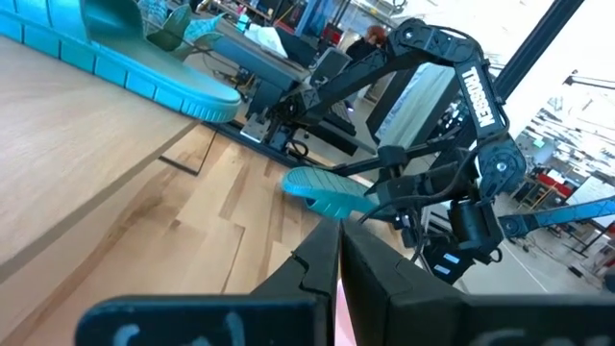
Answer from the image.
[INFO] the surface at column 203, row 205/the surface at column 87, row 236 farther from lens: the surface at column 203, row 205
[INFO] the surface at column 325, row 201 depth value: 21 inches
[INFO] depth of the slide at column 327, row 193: 21 inches
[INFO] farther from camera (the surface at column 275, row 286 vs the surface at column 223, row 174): the surface at column 223, row 174
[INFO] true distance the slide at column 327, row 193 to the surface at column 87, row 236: 13 inches
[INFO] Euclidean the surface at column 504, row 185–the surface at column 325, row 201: 11 inches
